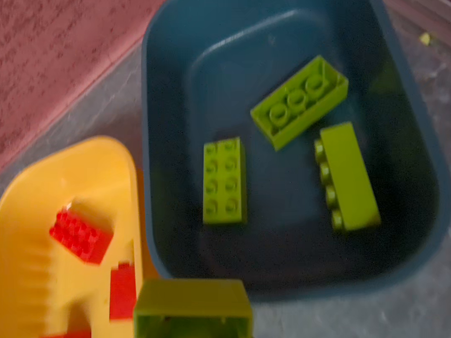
Input: Which of the image's two halves, left or right, should you print if you want the green lego at column 306, row 97 in the print?
Output: right
Input: For a person standing where the camera is and facing the same way, which hand, right or left, is farther from the green lego at column 306, row 97?
Output: left
